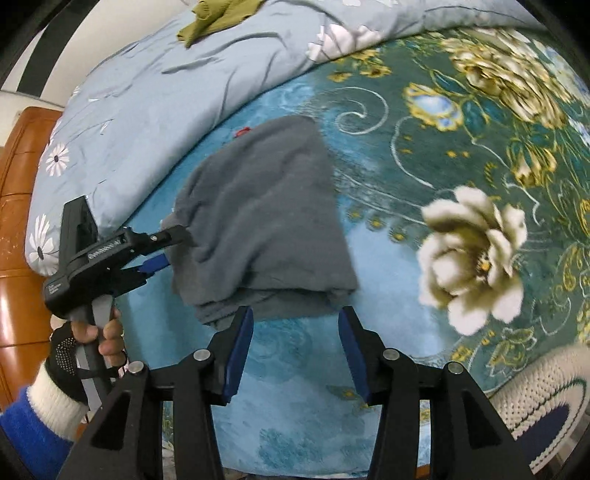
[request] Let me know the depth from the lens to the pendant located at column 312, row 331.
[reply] Not in view
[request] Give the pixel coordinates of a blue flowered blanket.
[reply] column 368, row 240
